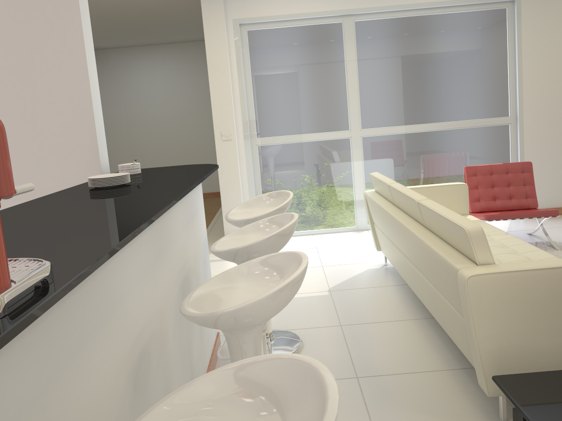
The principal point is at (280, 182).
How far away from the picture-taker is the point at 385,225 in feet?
12.9

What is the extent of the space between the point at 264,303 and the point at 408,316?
7.75 feet

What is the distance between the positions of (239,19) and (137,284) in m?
4.70

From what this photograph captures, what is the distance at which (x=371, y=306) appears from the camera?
12.2 ft

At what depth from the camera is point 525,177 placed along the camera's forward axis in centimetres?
515

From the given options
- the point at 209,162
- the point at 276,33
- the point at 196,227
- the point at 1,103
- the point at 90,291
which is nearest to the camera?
the point at 90,291

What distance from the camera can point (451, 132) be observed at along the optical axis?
602 centimetres

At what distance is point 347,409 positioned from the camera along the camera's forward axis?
2452 mm

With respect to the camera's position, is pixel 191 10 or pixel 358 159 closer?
pixel 358 159

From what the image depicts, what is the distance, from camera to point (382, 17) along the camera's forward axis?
583 cm

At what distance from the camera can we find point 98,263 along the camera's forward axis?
3.45ft

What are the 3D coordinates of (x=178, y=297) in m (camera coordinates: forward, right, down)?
(2.22, -0.47, 0.53)

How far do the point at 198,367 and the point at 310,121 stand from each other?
3926mm

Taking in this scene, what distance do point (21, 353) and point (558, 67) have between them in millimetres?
6491

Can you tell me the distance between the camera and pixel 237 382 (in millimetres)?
1036

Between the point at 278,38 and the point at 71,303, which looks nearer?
the point at 71,303

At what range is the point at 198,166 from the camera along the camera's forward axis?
3305 mm

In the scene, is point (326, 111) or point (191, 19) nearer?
point (326, 111)

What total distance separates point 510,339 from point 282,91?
14.1 ft

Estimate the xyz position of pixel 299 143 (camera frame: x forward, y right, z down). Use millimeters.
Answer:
(6020, 228, -478)

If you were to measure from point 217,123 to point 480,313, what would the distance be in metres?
4.23

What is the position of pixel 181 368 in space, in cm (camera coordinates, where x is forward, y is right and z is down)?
(217, -44, 83)

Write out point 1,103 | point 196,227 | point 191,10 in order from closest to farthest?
1. point 196,227
2. point 1,103
3. point 191,10
